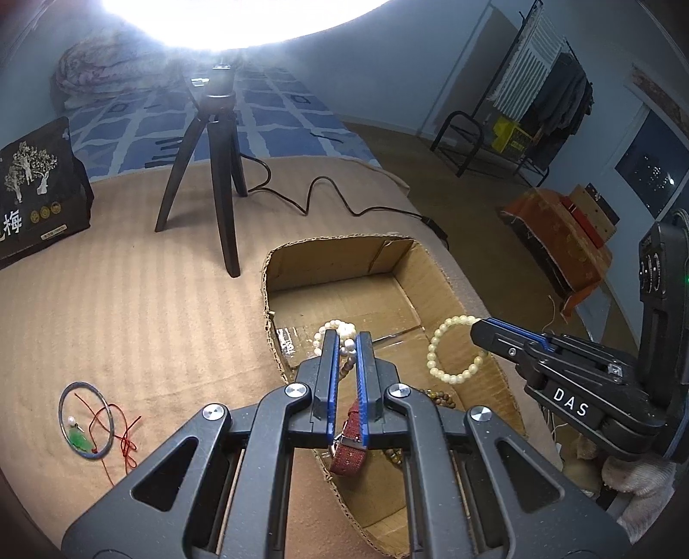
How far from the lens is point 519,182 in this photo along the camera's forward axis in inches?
86.42

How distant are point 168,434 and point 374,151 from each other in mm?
1479

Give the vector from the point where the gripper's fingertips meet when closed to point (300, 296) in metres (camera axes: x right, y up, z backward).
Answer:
(-0.044, 0.010, -0.129)

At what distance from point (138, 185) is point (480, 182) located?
194.1 cm

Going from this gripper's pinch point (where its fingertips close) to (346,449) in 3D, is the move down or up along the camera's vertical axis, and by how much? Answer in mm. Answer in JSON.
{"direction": "down", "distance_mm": 78}

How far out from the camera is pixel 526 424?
0.807 feet

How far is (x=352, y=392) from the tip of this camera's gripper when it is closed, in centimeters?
9.2

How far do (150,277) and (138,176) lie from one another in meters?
0.197

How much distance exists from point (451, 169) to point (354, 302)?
164.4 cm

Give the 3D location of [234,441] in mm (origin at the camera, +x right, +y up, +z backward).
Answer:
(-33, -50, -61)

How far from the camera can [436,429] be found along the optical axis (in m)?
0.061

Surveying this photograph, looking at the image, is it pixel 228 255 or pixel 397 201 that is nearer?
pixel 228 255

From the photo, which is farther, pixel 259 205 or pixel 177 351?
pixel 259 205

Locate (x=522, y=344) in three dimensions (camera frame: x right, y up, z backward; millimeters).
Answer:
(107, -45, -130)

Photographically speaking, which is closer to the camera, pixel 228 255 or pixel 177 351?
pixel 177 351

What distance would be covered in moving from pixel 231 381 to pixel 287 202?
0.806 ft

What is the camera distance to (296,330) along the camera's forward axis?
0.770 ft

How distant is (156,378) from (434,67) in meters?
2.039

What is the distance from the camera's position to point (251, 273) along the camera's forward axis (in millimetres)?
268

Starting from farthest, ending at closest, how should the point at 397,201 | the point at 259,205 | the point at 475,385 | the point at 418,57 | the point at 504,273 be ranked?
the point at 418,57
the point at 504,273
the point at 397,201
the point at 259,205
the point at 475,385

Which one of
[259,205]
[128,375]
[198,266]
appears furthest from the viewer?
[259,205]

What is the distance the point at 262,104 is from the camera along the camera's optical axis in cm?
60.8

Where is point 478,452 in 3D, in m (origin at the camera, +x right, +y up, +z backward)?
(0.034, -0.047, -0.050)

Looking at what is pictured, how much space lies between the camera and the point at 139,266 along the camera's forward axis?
0.727 feet

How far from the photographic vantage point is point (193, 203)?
29.9cm

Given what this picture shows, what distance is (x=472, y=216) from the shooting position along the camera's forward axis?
1260 millimetres

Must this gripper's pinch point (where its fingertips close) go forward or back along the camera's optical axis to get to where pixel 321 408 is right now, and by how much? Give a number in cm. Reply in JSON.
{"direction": "back", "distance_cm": 5.7}
